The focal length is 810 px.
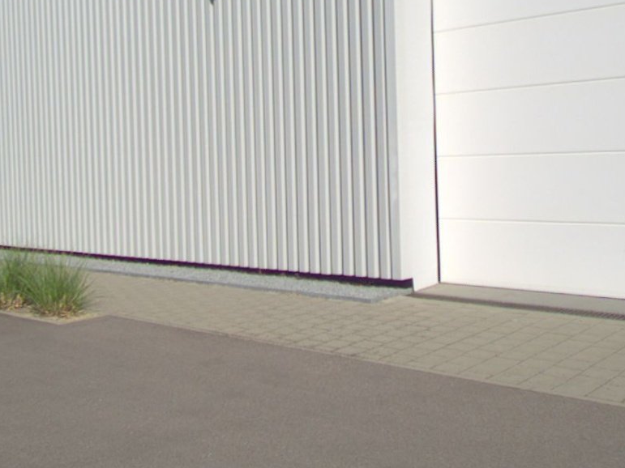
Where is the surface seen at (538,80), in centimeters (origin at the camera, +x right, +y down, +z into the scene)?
(204, -136, 737)

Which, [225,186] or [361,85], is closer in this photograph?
[361,85]

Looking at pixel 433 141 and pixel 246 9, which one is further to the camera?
pixel 246 9

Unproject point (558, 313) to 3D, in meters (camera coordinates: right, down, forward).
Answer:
(2.13, 0.67, 7.23)

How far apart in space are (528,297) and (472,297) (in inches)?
20.3

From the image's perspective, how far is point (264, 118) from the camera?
8698 millimetres

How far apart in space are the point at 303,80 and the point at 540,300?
3.12 meters

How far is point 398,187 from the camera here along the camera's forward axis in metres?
7.65

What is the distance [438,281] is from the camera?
8124mm

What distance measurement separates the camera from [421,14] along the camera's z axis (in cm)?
788

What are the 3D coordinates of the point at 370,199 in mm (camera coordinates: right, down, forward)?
(555, -329, 7879)

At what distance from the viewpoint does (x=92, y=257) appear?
1123 cm

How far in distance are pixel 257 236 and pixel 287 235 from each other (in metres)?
0.45

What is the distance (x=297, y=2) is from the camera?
27.1 ft

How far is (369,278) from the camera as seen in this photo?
26.9ft

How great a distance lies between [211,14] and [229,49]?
51 cm

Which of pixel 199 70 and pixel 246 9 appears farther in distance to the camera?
pixel 199 70

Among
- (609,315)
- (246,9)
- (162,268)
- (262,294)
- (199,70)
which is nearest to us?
(609,315)

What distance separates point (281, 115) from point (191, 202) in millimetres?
1720

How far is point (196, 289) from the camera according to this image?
8.56 m

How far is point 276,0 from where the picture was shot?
847cm

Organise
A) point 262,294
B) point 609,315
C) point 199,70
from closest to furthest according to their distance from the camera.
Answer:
point 609,315 < point 262,294 < point 199,70

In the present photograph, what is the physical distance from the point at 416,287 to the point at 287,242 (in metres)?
1.53
